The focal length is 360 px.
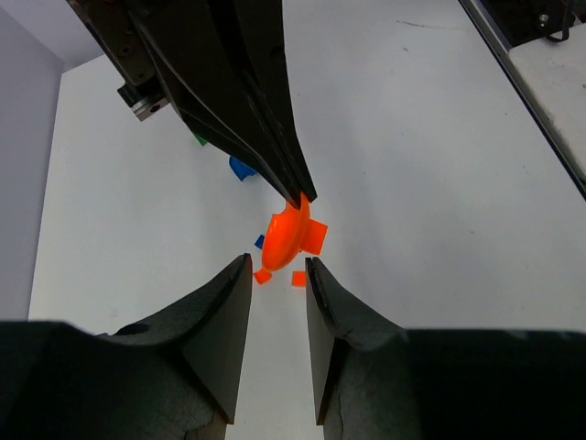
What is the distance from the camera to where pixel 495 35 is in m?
0.451

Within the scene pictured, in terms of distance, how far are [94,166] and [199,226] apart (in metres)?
0.241

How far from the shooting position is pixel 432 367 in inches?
1.25

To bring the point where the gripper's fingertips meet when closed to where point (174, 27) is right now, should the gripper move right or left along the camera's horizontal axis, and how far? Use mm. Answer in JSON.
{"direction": "left", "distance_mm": 29}

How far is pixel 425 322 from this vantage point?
13.86 inches

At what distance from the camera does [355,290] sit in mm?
383

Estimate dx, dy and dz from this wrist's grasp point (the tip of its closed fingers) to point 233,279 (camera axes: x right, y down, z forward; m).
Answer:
(-0.013, 0.000, -0.035)

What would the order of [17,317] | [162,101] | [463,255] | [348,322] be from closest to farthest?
[348,322] → [162,101] → [463,255] → [17,317]

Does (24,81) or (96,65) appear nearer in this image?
(24,81)

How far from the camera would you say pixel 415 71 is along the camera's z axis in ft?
1.532

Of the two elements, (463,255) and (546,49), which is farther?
(546,49)

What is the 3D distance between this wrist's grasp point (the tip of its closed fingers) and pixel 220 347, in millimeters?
64

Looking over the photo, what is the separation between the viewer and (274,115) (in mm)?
152

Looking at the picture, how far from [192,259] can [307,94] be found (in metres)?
0.275

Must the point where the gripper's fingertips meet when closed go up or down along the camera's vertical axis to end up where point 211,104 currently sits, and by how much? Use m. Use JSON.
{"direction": "up", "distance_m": 0.062}

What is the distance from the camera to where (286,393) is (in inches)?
14.31

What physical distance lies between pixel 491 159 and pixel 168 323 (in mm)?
412

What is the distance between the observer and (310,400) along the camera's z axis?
35.5 cm

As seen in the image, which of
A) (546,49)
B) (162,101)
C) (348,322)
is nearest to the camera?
(348,322)

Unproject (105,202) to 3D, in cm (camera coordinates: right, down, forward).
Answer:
(-28.1, -3.0, 53.8)

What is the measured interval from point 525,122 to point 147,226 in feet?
1.598

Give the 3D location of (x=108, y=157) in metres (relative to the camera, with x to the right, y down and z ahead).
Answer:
(-0.295, -0.104, 0.573)

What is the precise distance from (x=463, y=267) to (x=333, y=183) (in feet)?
0.566

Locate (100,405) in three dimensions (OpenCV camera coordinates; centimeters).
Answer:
(-2.2, 2.1, 4.0)

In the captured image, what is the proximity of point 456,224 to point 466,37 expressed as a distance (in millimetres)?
265

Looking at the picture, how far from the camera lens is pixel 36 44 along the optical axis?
67.5cm

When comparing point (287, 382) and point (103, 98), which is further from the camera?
point (103, 98)
